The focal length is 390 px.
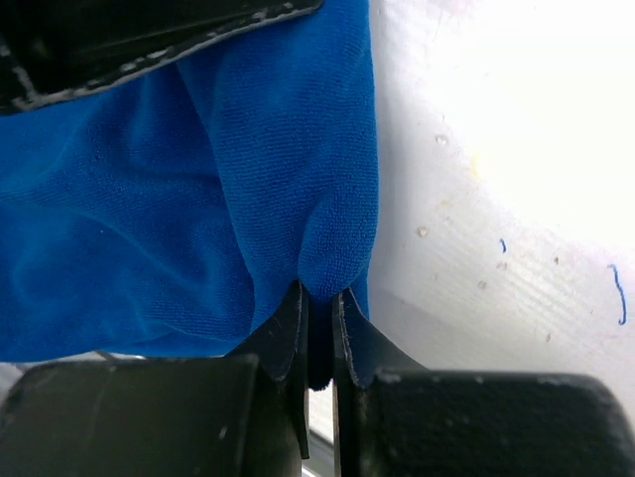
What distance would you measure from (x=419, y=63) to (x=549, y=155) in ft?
0.183

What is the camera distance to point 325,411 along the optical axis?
7.54 inches

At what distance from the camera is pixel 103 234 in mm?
185

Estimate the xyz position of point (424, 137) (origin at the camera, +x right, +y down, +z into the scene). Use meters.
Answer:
(0.037, -0.040, 0.144)

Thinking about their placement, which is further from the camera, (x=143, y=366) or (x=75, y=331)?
(x=75, y=331)

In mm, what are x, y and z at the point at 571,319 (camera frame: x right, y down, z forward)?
(94, 29, 148)

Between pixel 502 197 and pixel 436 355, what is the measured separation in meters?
0.071

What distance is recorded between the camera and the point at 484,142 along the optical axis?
13.9cm

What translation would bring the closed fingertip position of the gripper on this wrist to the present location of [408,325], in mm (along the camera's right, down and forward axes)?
(37, 17, 17)

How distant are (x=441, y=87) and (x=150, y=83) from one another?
11.3 centimetres

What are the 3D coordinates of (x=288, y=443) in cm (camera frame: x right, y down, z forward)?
(-0.6, 3.1, 6.0)

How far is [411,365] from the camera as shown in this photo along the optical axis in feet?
0.266

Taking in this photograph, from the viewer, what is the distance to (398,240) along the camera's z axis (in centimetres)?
15.8

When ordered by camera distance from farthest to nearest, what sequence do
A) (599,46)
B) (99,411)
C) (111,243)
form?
(111,243), (599,46), (99,411)

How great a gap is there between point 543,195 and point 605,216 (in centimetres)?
2.2

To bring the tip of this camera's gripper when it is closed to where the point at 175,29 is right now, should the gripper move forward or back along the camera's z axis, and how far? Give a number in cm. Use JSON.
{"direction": "back", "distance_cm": 5.3}

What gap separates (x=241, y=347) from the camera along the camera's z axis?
85mm

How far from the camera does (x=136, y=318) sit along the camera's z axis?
0.189 m

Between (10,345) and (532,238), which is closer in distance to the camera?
(532,238)

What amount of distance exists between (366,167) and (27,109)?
9.4 cm

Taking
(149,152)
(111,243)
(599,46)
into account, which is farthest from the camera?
(111,243)

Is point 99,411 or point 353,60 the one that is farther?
point 353,60

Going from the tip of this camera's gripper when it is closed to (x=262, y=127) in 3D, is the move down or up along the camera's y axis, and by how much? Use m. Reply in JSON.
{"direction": "up", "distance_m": 0.058}

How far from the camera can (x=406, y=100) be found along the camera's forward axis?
0.143 meters

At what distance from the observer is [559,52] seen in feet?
0.414

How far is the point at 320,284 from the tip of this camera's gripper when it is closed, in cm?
2.0

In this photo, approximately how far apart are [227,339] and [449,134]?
0.126m
